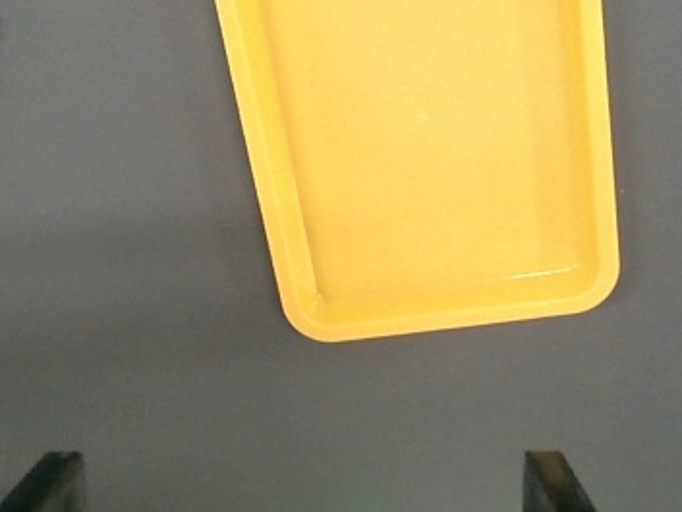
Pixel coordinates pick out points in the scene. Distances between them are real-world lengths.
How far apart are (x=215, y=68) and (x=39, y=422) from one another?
37.5 centimetres

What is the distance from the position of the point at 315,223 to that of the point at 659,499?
1.307 ft

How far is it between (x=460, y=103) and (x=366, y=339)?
21.5 centimetres

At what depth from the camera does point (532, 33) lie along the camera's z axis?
54.1cm

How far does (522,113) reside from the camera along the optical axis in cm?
56.3

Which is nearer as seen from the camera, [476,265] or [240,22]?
[240,22]

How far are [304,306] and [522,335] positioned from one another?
18.5cm

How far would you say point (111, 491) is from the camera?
0.725 metres

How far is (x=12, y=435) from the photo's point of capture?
710 mm

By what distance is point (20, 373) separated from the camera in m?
0.685

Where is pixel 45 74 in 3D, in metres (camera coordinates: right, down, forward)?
(-0.234, -0.144, 0.583)

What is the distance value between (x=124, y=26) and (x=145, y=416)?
0.347 meters

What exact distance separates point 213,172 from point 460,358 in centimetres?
26.0

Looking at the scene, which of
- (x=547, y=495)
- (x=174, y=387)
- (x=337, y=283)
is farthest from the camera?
(x=174, y=387)

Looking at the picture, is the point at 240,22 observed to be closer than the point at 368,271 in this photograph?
Yes

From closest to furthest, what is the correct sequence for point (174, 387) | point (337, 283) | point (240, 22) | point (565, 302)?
point (240, 22) → point (565, 302) → point (337, 283) → point (174, 387)

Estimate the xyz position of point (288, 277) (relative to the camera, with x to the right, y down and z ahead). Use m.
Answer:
(-0.041, 0.016, 0.597)

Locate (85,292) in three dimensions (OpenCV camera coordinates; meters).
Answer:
(-0.221, 0.031, 0.650)

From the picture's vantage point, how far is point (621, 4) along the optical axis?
53.0 cm

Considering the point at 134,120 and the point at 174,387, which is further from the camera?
the point at 174,387

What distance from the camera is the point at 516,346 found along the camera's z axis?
63.5 cm

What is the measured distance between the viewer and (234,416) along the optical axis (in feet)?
2.241

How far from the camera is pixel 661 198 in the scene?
579 millimetres
